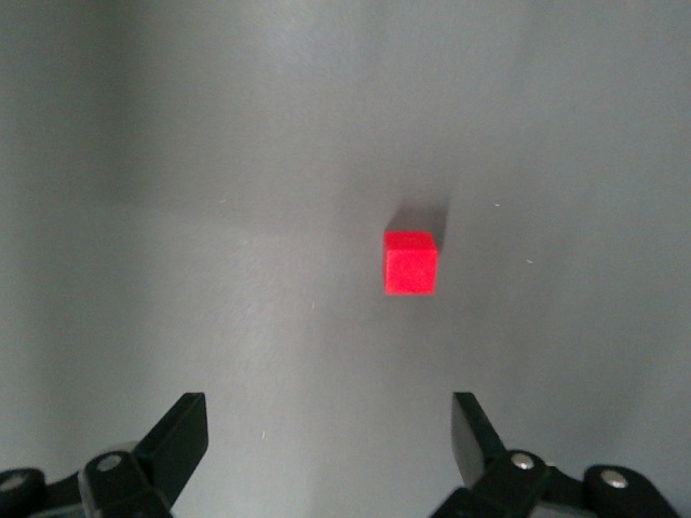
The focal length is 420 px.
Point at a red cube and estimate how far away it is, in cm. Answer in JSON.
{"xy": [411, 254], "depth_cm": 28.3}
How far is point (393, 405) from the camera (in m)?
0.38
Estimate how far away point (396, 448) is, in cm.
39.9
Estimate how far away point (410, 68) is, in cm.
27.6
